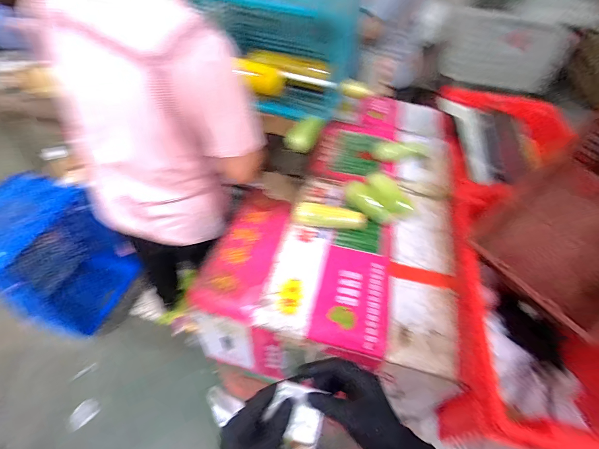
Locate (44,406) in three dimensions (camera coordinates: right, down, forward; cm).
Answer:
(-106.8, 76.6, 128.6)

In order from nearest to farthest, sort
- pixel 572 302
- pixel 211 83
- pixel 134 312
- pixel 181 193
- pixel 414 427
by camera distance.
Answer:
pixel 211 83 < pixel 181 193 < pixel 414 427 < pixel 572 302 < pixel 134 312

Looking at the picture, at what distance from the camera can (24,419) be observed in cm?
125.3

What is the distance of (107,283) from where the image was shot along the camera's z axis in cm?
152.2

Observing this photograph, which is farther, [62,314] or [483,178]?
[62,314]

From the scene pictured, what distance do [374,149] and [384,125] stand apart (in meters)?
0.113

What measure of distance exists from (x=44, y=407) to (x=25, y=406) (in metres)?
0.068

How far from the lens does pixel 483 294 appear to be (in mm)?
815

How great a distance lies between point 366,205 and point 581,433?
0.602m

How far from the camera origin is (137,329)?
159.5 cm

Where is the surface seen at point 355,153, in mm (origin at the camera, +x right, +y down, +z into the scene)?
(208, -266, 1146)

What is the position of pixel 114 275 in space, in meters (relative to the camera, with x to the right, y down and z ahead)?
(-0.922, 0.256, 1.532)

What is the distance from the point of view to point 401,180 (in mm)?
963

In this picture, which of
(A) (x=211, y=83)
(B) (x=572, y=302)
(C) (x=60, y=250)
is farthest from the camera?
(C) (x=60, y=250)

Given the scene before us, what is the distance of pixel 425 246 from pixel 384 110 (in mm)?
706

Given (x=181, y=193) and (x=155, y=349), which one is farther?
(x=155, y=349)

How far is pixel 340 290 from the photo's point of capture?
27.45 inches

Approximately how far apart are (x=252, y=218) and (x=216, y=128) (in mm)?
249

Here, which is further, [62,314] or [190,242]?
[62,314]

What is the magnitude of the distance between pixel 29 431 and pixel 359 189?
1.603m

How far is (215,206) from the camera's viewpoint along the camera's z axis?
0.755 metres

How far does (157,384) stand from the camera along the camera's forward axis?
1.604 metres

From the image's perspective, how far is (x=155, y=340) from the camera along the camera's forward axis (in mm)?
1622
